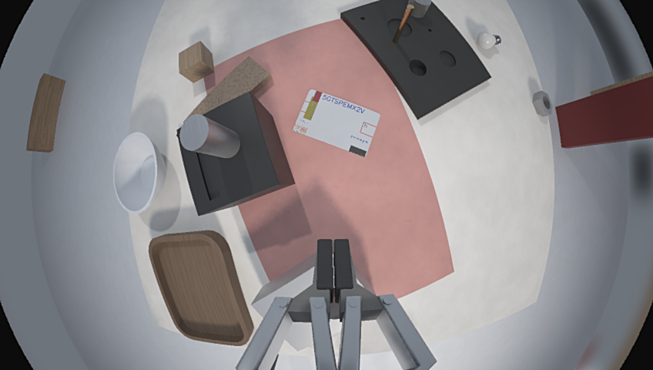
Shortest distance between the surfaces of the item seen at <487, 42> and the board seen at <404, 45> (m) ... 0.025 m
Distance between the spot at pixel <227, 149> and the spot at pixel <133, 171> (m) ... 0.230 m
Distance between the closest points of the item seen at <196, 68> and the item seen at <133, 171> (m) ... 0.087 m
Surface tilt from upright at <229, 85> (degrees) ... 76°
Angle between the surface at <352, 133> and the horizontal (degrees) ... 0°
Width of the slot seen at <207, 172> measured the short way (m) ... 0.012 m
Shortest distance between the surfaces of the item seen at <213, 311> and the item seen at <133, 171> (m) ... 0.039 m
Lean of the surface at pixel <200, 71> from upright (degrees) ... 0°
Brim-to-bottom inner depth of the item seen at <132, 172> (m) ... 0.039 m
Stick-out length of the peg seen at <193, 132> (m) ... 0.049 m
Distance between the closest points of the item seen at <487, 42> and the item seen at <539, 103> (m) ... 0.106 m
